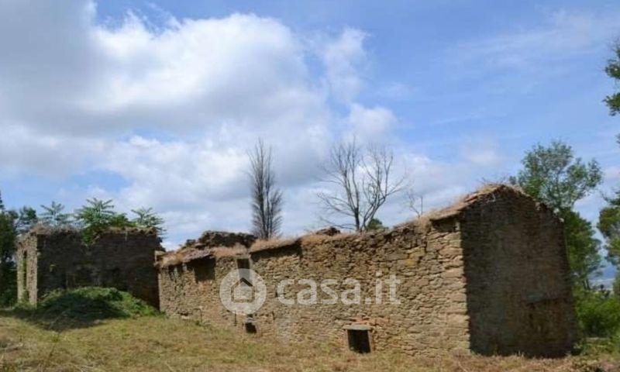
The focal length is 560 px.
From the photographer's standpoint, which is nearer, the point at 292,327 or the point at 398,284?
the point at 398,284

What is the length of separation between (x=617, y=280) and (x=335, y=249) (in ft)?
93.2

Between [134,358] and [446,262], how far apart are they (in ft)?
19.5

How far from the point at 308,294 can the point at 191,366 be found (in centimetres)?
382

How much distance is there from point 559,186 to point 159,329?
66.9 ft

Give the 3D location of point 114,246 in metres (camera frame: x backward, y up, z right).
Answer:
(-22.20, -2.39, -7.80)

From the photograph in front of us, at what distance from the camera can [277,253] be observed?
540 inches

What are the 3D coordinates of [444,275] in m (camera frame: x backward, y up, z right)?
(-10.04, -1.61, 2.42)

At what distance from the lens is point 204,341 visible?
43.7 feet

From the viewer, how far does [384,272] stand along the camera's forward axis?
11.1m

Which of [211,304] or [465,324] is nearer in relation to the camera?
[465,324]

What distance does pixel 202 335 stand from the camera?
14531 millimetres

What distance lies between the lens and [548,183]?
27.2m

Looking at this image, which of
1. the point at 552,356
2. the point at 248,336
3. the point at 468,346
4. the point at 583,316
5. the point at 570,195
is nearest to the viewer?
the point at 468,346

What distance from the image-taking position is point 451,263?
9961mm

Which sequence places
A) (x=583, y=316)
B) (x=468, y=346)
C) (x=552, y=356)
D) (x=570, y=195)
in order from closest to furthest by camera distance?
(x=468, y=346) → (x=552, y=356) → (x=583, y=316) → (x=570, y=195)

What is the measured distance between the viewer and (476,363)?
9.22 metres

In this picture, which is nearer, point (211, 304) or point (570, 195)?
point (211, 304)

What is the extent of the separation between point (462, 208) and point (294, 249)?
182 inches

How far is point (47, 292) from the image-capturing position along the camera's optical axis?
68.4 feet

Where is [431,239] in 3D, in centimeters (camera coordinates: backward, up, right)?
(-1027, -98, 224)

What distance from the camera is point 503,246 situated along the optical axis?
10.9m

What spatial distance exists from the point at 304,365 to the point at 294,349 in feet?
7.35
